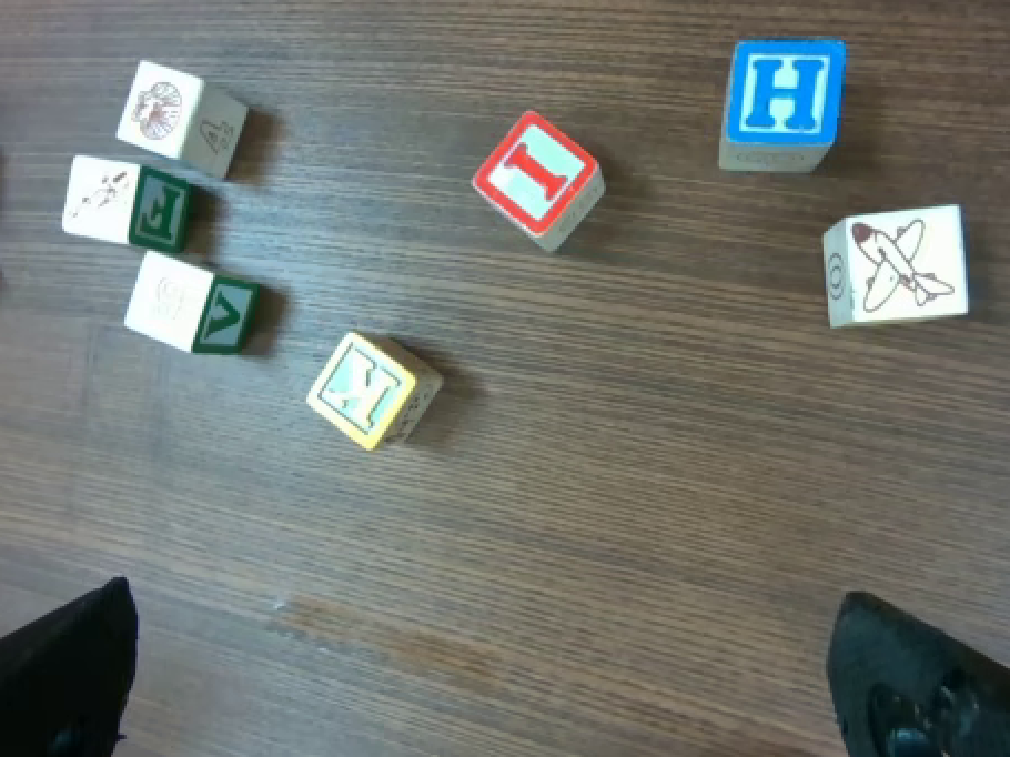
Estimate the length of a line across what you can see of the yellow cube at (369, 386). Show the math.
Real size ≈ 3.6 cm
Edges: (330, 358), (416, 421)
Apparent size = √((416 − 330)² + (421 − 358)²) = 107 px
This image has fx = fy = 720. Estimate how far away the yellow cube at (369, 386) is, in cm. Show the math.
Depth = focal length × real size ÷ apparent size = 720 × 3.6 ÷ 107 = 24.2 cm
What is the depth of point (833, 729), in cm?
22.9
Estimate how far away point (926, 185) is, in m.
0.225
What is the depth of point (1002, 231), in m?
0.220
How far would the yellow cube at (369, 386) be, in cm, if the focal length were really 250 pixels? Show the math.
Depth = focal length × real size ÷ apparent size = 250 × 3.6 ÷ 107 = 8.4 cm
